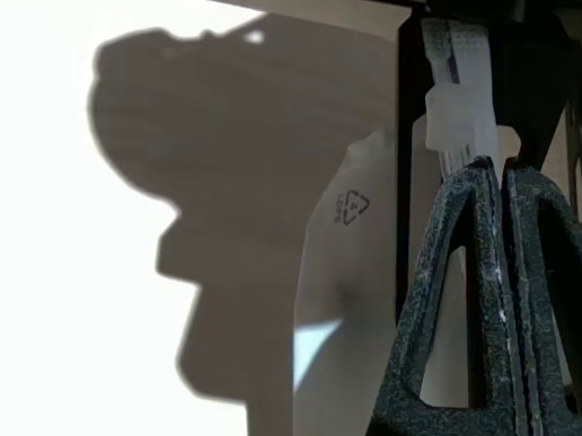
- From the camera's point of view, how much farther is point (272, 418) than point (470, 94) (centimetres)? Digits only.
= 13.2
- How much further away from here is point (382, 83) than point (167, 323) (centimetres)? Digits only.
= 7.0
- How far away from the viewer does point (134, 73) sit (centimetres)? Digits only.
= 32.4
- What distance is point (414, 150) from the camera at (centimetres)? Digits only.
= 14.9
